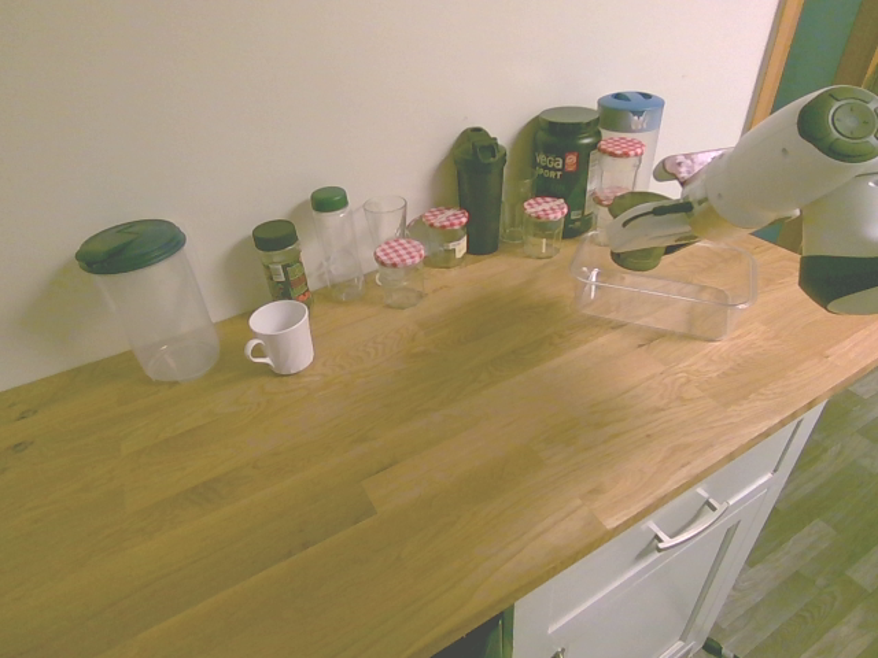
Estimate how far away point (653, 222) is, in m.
0.589
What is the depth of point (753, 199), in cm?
50.4
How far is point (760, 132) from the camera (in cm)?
47.9
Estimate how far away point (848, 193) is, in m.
0.483
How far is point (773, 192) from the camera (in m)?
0.484
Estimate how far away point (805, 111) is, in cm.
44.2
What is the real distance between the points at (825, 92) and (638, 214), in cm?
18.5
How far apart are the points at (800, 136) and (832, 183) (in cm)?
5.2
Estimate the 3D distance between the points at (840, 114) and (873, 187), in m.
0.085
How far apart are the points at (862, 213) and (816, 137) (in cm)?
9.3
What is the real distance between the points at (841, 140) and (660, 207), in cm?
16.9
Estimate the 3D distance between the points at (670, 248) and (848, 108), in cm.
31.9
